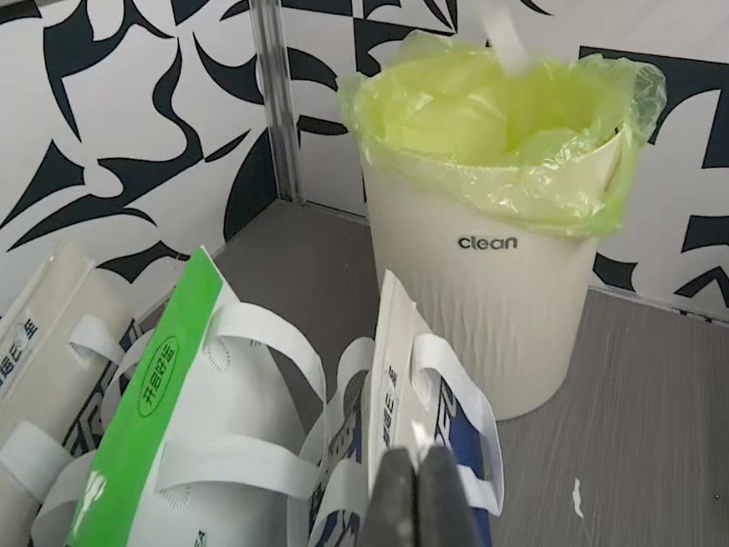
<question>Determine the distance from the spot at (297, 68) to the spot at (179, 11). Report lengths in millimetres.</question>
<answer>206 millimetres</answer>
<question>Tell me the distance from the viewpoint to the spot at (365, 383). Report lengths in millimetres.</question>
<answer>383 millimetres</answer>
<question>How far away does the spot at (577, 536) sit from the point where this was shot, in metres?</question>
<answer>0.527 metres</answer>
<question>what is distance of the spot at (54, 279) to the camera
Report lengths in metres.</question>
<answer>0.416 metres</answer>
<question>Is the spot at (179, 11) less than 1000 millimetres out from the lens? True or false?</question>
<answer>true</answer>
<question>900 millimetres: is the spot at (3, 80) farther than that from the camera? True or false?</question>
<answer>false</answer>
